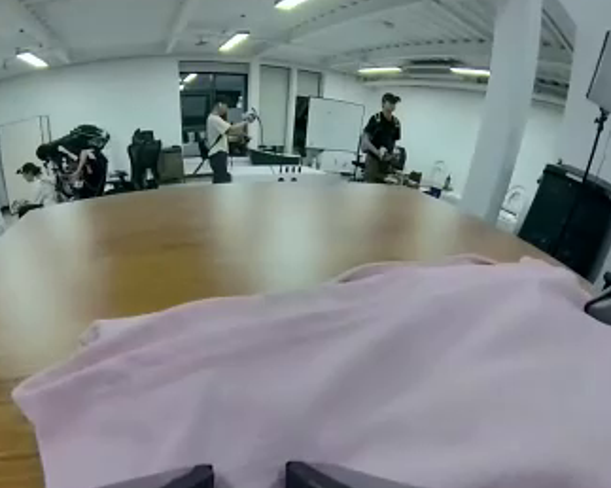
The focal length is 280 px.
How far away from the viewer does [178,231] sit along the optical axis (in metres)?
0.36

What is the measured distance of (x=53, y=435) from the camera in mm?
83

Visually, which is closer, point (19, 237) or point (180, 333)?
point (180, 333)

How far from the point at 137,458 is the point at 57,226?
46.0 centimetres

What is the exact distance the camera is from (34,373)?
119 mm

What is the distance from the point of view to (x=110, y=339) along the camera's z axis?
140mm

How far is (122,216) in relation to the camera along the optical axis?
1.370 feet

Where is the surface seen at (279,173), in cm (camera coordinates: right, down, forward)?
(-35.1, -100.0, 413.4)

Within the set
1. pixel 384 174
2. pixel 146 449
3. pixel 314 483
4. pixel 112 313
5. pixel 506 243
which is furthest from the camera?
pixel 384 174

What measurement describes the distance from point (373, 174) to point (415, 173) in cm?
65.5

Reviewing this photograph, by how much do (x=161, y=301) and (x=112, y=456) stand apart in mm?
141

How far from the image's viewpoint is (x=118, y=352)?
0.13m

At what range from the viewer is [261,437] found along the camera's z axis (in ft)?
0.35

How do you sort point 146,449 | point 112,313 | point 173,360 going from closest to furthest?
point 146,449 → point 173,360 → point 112,313

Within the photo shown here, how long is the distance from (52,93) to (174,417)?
6.93m

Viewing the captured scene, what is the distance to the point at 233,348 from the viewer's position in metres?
0.15

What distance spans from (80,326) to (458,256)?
45.0 centimetres

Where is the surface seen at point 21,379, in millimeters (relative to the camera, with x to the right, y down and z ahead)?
(-180, 75, 112)

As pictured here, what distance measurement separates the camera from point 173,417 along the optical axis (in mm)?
107

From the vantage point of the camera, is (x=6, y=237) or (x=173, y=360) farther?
(x=6, y=237)

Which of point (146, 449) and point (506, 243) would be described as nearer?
point (146, 449)

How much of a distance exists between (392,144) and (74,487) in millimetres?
4496

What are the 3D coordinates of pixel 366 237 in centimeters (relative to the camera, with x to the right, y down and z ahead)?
(8.4, -1.0, 41.3)
